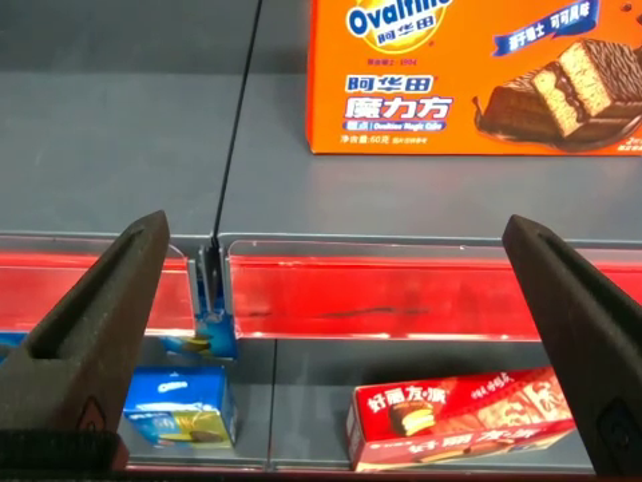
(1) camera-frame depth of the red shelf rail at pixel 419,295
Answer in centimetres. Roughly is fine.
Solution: 21 cm.
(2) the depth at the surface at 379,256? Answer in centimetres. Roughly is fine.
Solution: 20 cm.
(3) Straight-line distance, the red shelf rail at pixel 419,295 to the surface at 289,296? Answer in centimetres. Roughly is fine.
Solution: 6 cm.
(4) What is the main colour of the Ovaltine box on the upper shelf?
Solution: Orange
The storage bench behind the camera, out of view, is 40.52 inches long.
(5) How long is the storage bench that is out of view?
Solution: The storage bench is 40.52 inches long.
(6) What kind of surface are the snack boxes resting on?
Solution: They are resting on grey store-style shelves.
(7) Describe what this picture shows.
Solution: A gripper's two dark fingers reach towards grey shelves with red front strips, holding an orange Ovaltine box above and blue and red snack boxes below.
